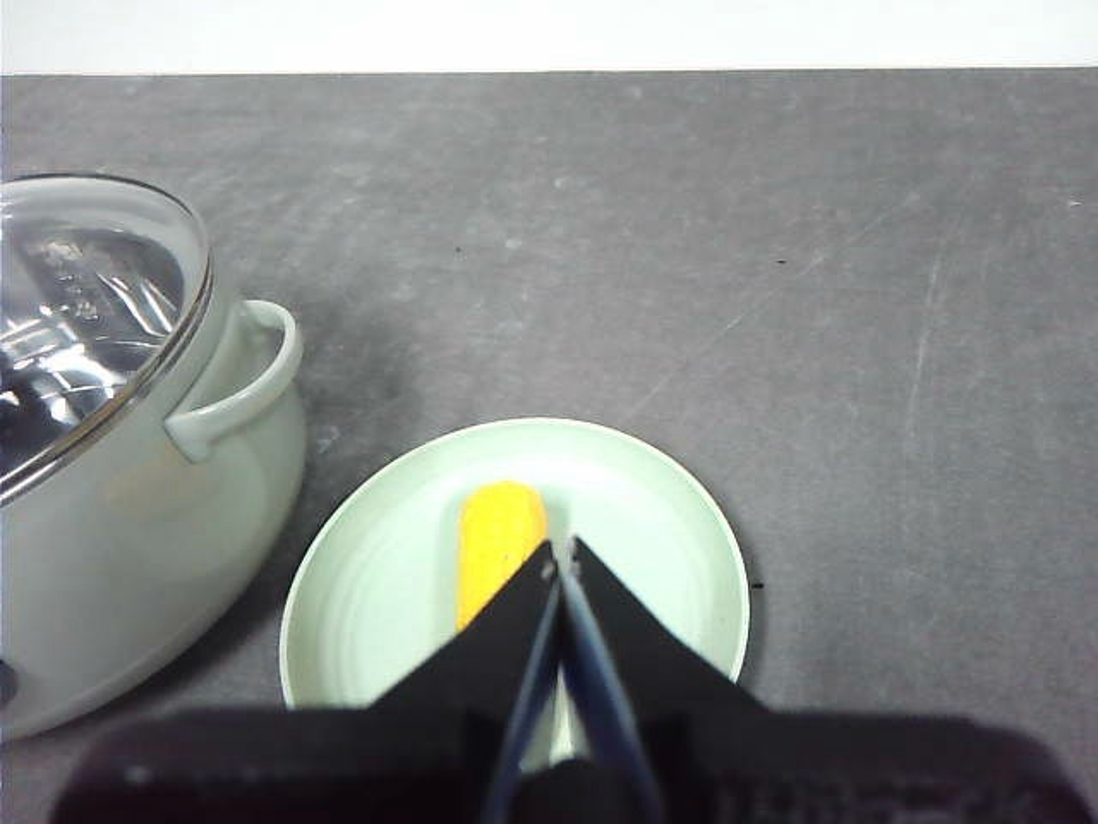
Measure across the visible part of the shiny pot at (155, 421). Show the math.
Physical size ~ 21.8 cm
Edges: (152, 189), (152, 672)
Size in pixels = 672 - 189 = 483 px
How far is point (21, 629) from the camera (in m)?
0.272
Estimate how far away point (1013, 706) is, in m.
0.305
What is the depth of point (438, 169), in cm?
63.8
